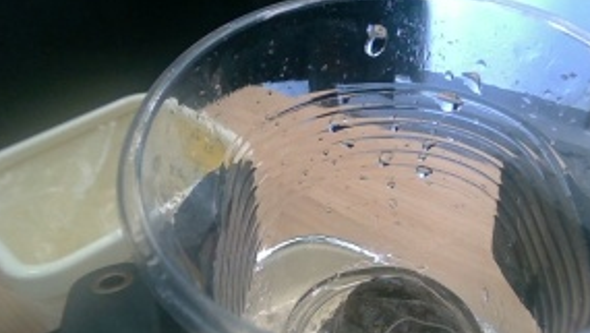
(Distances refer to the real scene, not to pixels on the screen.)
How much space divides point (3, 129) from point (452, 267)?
3.851 feet

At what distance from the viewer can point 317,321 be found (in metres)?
0.168

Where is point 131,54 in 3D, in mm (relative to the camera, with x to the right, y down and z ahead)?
(-430, -298, 1241)

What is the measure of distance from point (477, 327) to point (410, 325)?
2.3 centimetres

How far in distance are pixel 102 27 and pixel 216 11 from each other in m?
0.350

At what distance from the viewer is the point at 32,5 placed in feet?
3.445

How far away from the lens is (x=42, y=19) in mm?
1074

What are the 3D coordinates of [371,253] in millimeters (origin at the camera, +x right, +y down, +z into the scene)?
(31, 35, 180)

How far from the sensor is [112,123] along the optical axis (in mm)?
397

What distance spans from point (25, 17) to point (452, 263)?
1.155 meters

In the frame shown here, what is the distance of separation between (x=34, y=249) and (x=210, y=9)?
3.839 feet

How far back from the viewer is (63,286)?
0.255 meters

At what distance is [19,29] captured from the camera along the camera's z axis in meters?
1.049

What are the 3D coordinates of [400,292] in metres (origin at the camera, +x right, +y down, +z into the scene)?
(0.041, 0.048, 0.168)

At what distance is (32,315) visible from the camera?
1.360 ft

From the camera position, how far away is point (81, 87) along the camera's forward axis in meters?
1.177

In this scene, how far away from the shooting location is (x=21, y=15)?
1044 mm
